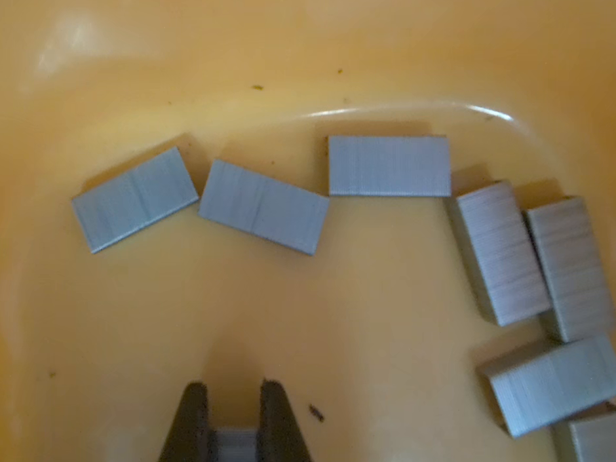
Camera-to-spot at (551, 98) range?
4.0 in or so.
What's the distance to the spot at (162, 381) from the camera position?
4.0 in.
Find any loose strips. Give the pixel, then the depth in inches.
(388, 165), 3.9 in
